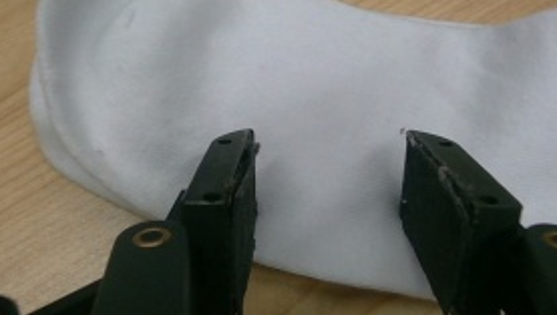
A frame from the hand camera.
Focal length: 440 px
nearer the camera? point (x=169, y=225) or point (x=266, y=97)
Answer: Of point (x=266, y=97) and point (x=169, y=225), the one nearer the lens is point (x=169, y=225).
Find the real distance, not the image one, between point (x=113, y=21) and point (x=198, y=197). A rough figure will do.
Answer: The 3D distance between point (x=113, y=21) and point (x=198, y=197) comes to 68 millimetres.
Which one is less deep in the scene, point (x=113, y=21) or point (x=198, y=197)?
Answer: Of the two, point (x=113, y=21) and point (x=198, y=197), the one nearest the camera is point (x=198, y=197).
What depth would a depth sensor at the camera report for point (x=356, y=209)? A rough figure will do.
Answer: Seen from the camera, point (x=356, y=209) lies at a depth of 96 millimetres.
Which one's further back, point (x=53, y=227) or point (x=175, y=229)?
Answer: Checking point (x=53, y=227) against point (x=175, y=229), the farther from the camera turns out to be point (x=53, y=227).
